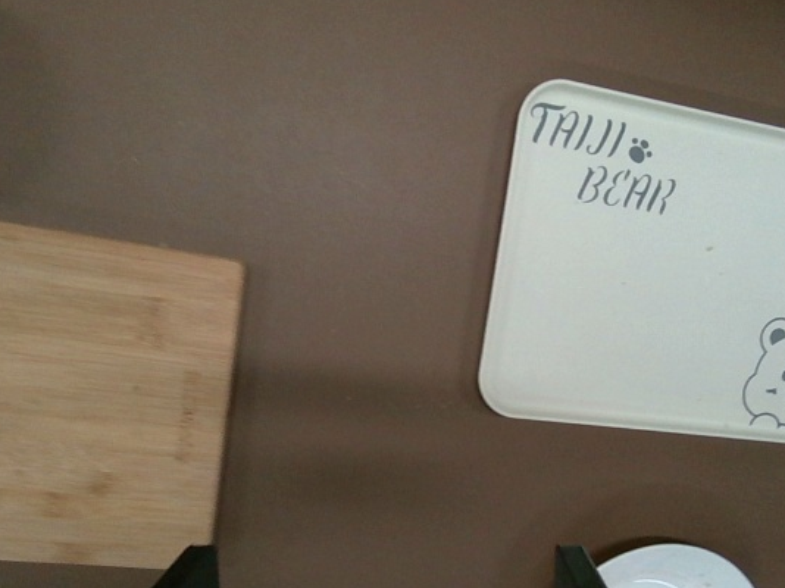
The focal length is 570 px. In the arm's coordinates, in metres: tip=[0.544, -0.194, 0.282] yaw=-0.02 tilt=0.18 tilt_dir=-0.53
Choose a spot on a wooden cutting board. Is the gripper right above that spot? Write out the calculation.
Wooden cutting board: pixel (93, 346)
Going straight down, the gripper lands at: (353, 359)
Gap right in the image: about -0.181 m
Gap up in the image: about 0.021 m
Image right, in the arm's axes = (cos(yaw), sin(yaw)) = (cos(-0.02), sin(-0.02)) = (1.000, -0.020)
Image up, in the arm's axes = (-sin(yaw), cos(yaw)) = (0.020, 1.000)
Move = gap right * image right + gap up * image up = -0.181 * (1.000, -0.020) + 0.021 * (0.020, 1.000) = (-0.181, 0.025) m
Goal = tip + move = (0.544, -0.194) + (-0.181, 0.025) = (0.363, -0.169) m
Length of the move = sqrt((-0.181)^2 + 0.025^2) = 0.183 m
Lined up (within 0.02 m)? 0.183 >= 0.02, so no
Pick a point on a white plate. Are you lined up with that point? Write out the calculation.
White plate: pixel (691, 275)
Going straight down, the gripper lands at: (353, 359)
Gap right in the image: about 0.289 m
Gap up in the image: about 0.057 m
Image right, in the arm's axes = (cos(yaw), sin(yaw)) = (cos(-0.02), sin(-0.02)) = (1.000, -0.020)
Image up, in the arm's axes = (-sin(yaw), cos(yaw)) = (0.020, 1.000)
Move = gap right * image right + gap up * image up = 0.289 * (1.000, -0.020) + 0.057 * (0.020, 1.000) = (0.290, 0.051) m
Goal = tip + move = (0.544, -0.194) + (0.290, 0.051) = (0.834, -0.143) m
Length of the move = sqrt(0.290^2 + 0.051^2) = 0.294 m
Lined up (within 0.02 m)? 0.294 >= 0.02, so no
